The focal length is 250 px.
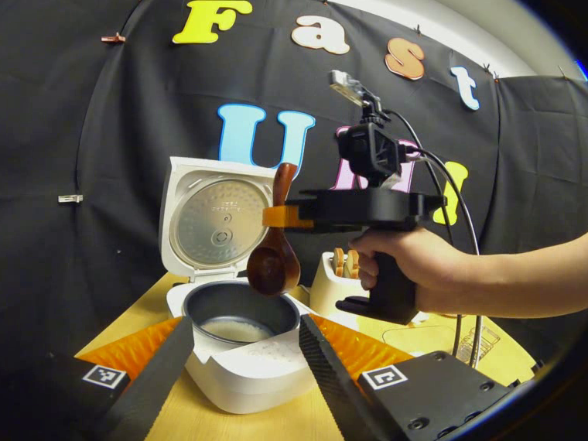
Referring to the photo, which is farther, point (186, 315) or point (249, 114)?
point (249, 114)

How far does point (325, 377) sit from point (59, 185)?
925 millimetres

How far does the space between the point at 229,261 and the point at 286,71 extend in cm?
74.1

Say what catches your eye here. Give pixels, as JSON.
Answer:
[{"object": "open rice cooker", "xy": [243, 340]}]

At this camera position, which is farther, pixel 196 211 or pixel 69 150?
pixel 69 150

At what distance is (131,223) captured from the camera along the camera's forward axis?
74.6 cm

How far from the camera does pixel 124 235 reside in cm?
74.7

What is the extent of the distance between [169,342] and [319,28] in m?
1.118

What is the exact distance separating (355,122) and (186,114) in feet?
1.961

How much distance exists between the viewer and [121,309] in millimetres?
784

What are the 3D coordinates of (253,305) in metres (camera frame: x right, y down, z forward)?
(-0.080, 0.209, 0.498)

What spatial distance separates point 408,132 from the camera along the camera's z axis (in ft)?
2.764

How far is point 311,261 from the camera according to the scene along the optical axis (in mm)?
898

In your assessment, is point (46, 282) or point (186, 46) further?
point (186, 46)

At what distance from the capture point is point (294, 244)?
34.37 inches

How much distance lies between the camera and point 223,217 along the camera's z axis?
0.433 meters

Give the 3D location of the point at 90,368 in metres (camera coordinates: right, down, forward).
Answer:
(-0.074, 0.070, 0.055)

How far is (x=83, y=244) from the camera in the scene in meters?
0.682
